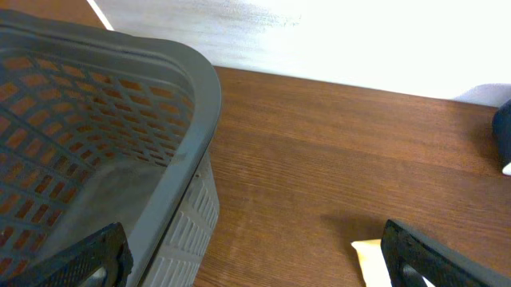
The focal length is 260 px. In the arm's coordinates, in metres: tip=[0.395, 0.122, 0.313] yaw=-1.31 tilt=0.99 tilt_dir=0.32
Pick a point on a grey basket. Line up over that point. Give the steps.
Grey basket: at (110, 95)
Spot straight below the gripper: (271, 279)
Gap right in the image ~ -0.181 m
Gap up in the image ~ 0.182 m
Image right, in the arm's axes = (cos(yaw), sin(yaw)) = (cos(-1.31), sin(-1.31)) = (0.258, -0.966)
Image up, in the arm's axes = (-sin(yaw), cos(yaw)) = (0.966, 0.258)
Move = gap right * image right + gap up * image up = -0.181 * (0.258, -0.966) + 0.182 * (0.966, 0.258) = (0.129, 0.222) m
New position = tip + move = (0.395, 0.122) + (0.129, 0.222) = (0.524, 0.344) m
Distance to move = sqrt(0.129**2 + 0.222**2) = 0.257 m
Lined up before moving (within 0.02 m)? 0.257 >= 0.02, so no
